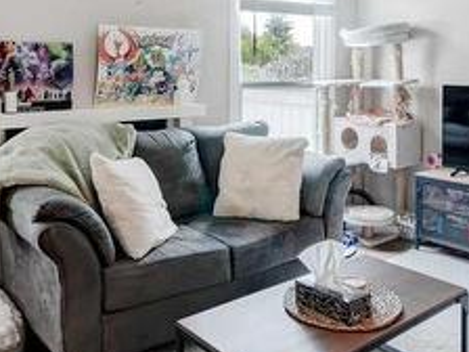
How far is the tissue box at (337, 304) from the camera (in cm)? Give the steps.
Edges: (294, 295), (372, 308)
Physical size ≈ 25.5 cm
Size in the image = √((372 − 294)² + (308 − 295)²) = 79 px
Focal length ≈ 550 px
Depth = focal length × physical size ÷ size in the image = 550 × 25.5 ÷ 79 = 177.5 cm
